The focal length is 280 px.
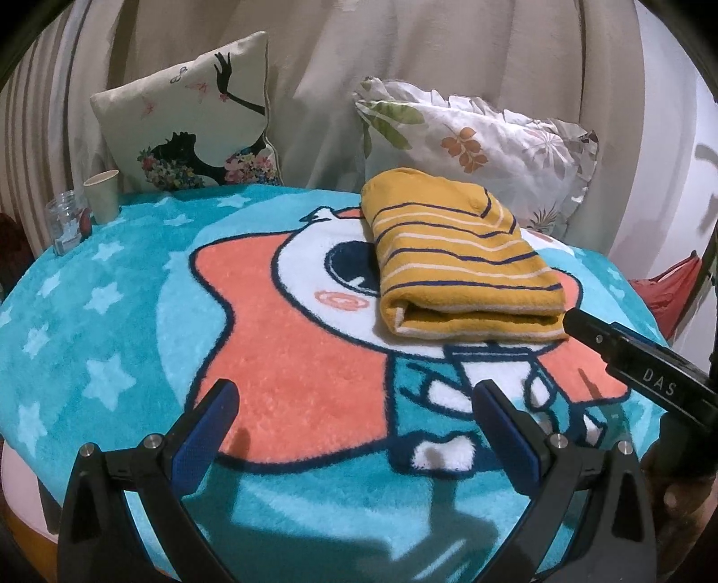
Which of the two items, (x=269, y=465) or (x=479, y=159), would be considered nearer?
(x=269, y=465)

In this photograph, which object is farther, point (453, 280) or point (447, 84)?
point (447, 84)

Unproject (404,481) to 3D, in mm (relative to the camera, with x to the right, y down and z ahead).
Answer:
(27, 103, 131)

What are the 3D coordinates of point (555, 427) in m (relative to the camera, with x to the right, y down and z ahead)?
(0.157, 0.100, 0.158)

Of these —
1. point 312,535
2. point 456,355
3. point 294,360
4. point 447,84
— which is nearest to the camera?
point 312,535

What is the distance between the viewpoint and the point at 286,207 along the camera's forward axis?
38.3 cm

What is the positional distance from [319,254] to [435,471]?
234 mm

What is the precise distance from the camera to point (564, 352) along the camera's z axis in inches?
8.80

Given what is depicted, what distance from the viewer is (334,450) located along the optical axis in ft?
0.467

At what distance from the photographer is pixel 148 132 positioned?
291 millimetres

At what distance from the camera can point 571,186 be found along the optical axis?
1.282ft

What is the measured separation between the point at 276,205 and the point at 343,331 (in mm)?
263

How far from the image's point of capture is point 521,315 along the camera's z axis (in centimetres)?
22.3

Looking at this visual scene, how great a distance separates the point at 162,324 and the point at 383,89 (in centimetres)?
43.0

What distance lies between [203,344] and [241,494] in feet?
0.383

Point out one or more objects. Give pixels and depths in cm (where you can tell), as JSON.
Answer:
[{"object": "silhouette-print cushion", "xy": [193, 130], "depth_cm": 31.3}, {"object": "paper cup", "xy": [102, 195]}, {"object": "floral pillow", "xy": [485, 144], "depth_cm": 36.4}, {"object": "glass jar", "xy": [66, 222]}, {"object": "cartoon blanket", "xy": [135, 287], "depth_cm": 22.1}, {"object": "folded mustard-yellow garment", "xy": [458, 265], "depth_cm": 22.7}]

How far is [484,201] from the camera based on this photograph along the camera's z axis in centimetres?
30.9

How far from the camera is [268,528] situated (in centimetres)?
10.1
